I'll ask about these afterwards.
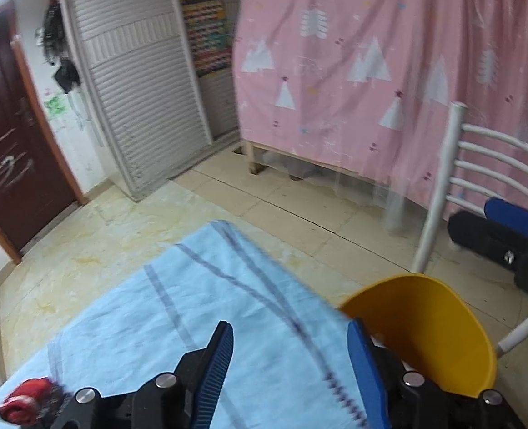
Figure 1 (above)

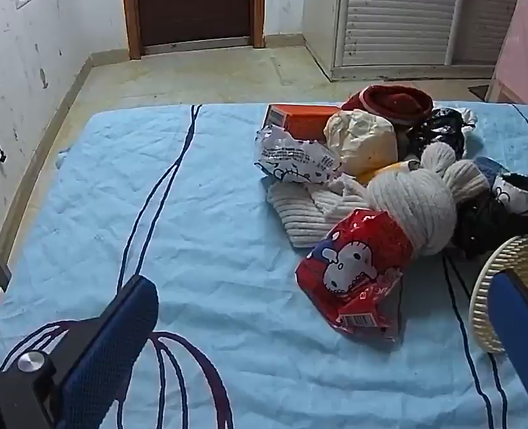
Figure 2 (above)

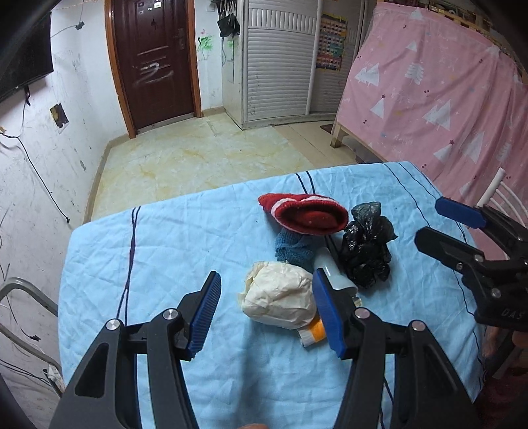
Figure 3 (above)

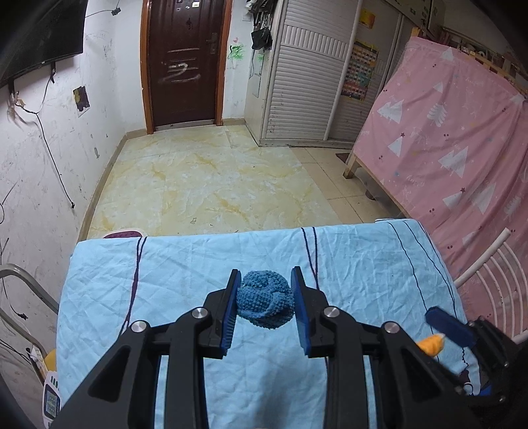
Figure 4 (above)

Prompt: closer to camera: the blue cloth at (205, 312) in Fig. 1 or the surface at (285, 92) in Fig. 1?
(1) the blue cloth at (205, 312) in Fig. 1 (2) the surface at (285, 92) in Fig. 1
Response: 1

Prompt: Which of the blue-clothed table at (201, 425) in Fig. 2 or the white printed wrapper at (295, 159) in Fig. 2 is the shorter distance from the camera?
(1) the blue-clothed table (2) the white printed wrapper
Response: 1

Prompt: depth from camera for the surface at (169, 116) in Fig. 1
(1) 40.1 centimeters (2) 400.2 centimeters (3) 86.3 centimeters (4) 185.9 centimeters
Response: 4

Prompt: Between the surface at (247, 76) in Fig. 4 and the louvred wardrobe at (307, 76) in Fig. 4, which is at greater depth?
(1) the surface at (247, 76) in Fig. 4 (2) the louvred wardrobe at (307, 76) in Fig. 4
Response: 1

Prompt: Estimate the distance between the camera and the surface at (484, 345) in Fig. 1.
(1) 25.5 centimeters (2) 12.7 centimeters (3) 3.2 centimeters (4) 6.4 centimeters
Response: 1

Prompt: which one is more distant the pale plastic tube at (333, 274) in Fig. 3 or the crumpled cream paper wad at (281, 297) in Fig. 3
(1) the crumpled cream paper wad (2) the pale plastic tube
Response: 2

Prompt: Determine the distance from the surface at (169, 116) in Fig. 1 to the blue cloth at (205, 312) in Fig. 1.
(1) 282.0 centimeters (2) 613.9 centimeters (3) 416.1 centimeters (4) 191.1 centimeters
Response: 4

